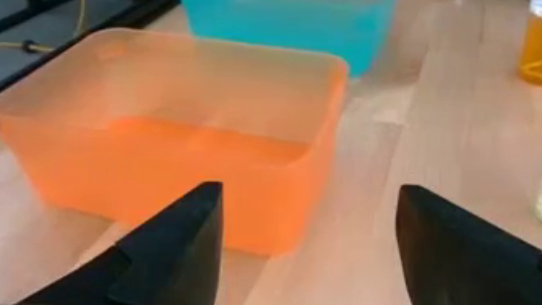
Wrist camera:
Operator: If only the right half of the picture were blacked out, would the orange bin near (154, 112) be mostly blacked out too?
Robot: no
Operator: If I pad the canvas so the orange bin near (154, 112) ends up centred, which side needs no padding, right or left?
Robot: right
